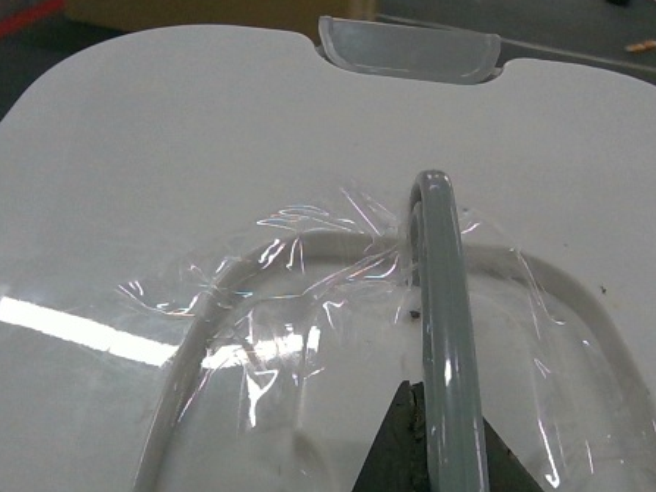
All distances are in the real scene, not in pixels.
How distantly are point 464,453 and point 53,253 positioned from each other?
11.4 centimetres

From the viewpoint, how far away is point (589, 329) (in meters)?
0.137

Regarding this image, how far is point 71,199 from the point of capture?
16.1 centimetres

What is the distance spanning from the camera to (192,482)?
0.356 feet

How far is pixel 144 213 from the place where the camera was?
0.516 feet

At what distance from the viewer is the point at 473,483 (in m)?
0.068

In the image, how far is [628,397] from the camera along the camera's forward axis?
0.405ft

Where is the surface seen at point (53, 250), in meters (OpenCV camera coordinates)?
(-0.065, 0.001, 0.147)

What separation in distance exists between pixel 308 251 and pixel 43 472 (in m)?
0.071

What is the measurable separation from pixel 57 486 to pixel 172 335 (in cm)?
3.5

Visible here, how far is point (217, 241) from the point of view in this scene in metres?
0.149

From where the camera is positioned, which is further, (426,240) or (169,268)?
(169,268)

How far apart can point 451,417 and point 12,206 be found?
131 mm

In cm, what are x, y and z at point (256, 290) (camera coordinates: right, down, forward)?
(-1.6, 1.0, 13.8)

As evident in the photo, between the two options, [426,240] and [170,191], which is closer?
[426,240]

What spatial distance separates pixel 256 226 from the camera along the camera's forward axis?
0.152 m

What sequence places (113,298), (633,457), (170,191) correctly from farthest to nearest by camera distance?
(170,191) > (113,298) > (633,457)

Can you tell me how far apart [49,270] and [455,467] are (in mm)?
110

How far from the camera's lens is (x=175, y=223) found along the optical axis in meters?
0.154

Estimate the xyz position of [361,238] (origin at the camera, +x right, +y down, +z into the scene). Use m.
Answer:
(0.009, -0.002, 0.149)

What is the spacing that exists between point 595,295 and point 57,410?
0.122 metres

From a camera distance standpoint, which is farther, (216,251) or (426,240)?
(216,251)

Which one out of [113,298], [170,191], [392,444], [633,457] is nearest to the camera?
[392,444]
